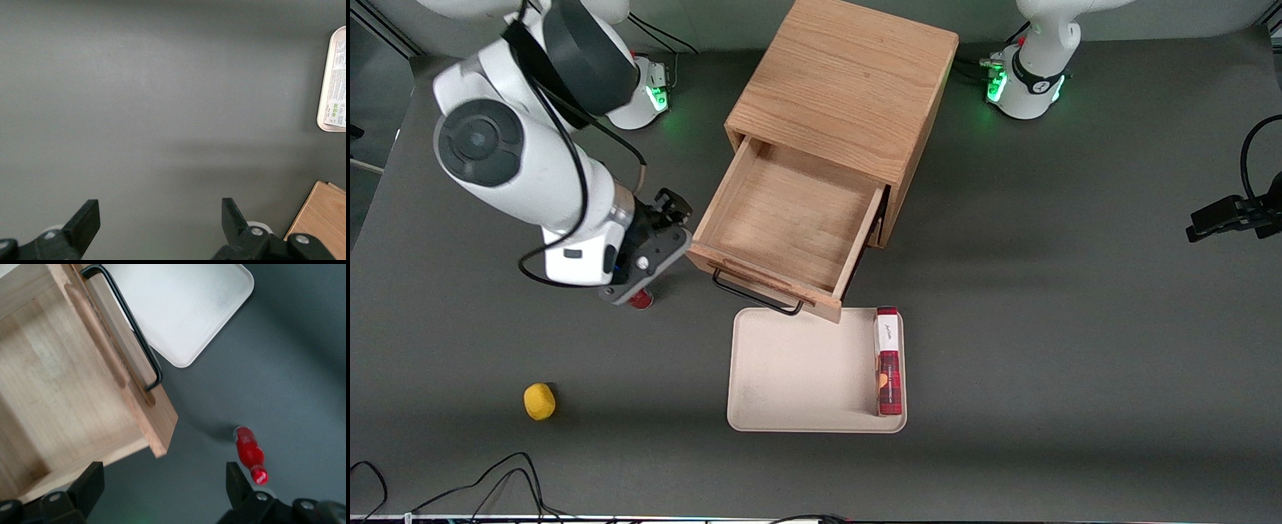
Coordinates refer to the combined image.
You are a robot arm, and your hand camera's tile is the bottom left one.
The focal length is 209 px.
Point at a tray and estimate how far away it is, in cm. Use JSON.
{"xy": [184, 308], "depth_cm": 49.5}
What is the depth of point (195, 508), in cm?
62.5
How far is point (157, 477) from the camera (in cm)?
61.5
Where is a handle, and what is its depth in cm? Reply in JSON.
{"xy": [137, 330], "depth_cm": 24.0}
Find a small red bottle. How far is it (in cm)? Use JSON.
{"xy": [250, 454], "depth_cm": 43.0}
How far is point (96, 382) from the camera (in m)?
0.330
